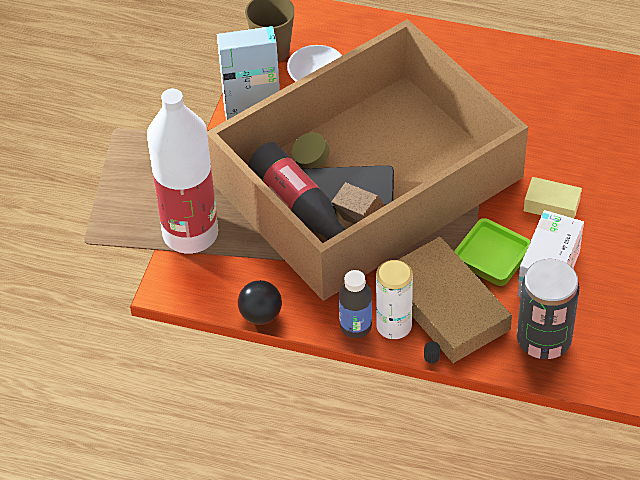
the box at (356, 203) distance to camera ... 2.72m.
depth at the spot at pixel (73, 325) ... 3.82m.
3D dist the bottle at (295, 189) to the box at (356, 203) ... 0.10m.
